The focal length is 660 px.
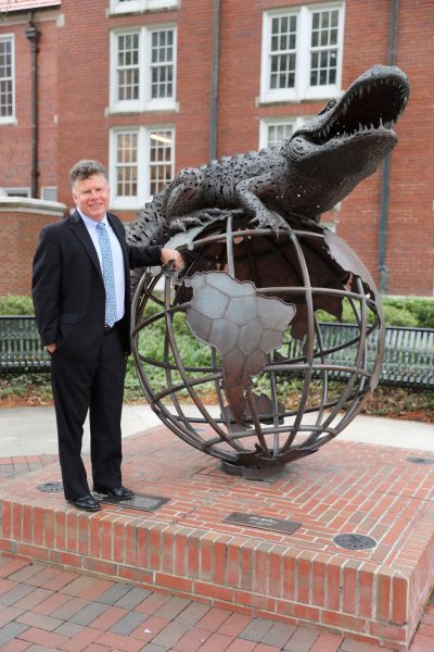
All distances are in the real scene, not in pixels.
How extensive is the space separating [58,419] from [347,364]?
5.25 meters

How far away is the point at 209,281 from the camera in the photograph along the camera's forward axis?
141 inches

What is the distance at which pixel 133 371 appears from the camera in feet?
30.1

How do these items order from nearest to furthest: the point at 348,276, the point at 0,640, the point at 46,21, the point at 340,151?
the point at 0,640, the point at 340,151, the point at 348,276, the point at 46,21

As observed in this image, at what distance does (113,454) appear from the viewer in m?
3.83

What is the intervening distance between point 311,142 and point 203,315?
4.21 ft

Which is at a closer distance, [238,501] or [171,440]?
[238,501]

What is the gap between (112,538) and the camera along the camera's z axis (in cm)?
348

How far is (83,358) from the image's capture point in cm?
350

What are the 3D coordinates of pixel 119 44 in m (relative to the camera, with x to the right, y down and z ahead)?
(-2.53, -7.35, 17.20)

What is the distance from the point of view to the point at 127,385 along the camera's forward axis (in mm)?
8562

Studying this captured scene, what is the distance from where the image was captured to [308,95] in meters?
15.3

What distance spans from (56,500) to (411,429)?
14.8 feet

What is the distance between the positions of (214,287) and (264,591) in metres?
1.55

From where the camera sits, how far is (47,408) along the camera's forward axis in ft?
25.8

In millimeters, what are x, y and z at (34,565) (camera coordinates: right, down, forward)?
(-1019, 1334, 3676)

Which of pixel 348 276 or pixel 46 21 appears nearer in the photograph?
pixel 348 276

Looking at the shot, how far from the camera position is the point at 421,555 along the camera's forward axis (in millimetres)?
3113

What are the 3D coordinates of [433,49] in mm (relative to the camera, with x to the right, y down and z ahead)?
(4530, -5779, 13797)

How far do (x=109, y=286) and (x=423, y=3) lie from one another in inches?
516

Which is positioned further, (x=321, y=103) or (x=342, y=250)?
(x=321, y=103)

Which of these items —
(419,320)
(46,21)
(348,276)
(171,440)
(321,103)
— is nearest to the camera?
(348,276)

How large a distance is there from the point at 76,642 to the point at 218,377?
1556mm
